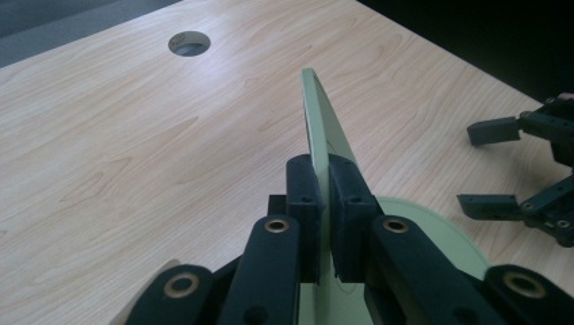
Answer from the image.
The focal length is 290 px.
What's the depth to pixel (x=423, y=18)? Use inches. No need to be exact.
21 inches
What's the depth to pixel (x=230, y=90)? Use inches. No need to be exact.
12 inches
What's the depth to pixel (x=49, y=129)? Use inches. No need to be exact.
11 inches
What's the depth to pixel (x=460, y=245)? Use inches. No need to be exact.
9 inches
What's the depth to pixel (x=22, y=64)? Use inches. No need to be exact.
12 inches
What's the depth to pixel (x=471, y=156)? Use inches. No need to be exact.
12 inches
